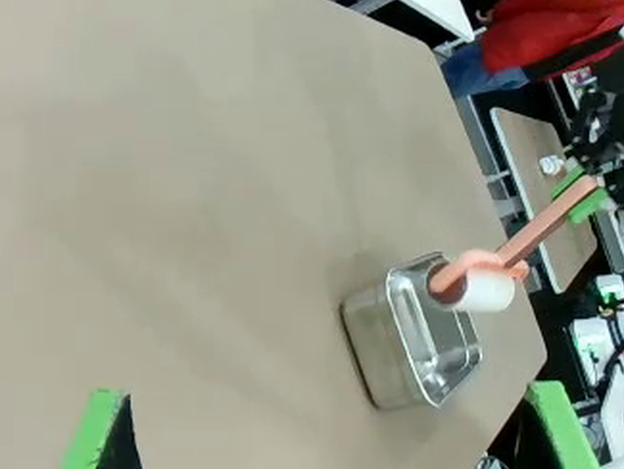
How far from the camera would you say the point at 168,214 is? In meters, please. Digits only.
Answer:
0.461
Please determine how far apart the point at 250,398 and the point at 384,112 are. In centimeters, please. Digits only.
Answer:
50.7
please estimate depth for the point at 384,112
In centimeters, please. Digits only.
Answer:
87.6
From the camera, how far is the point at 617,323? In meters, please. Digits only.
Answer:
2.032
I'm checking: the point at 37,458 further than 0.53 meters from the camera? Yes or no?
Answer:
no
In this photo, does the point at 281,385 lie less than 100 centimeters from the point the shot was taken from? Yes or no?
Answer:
yes
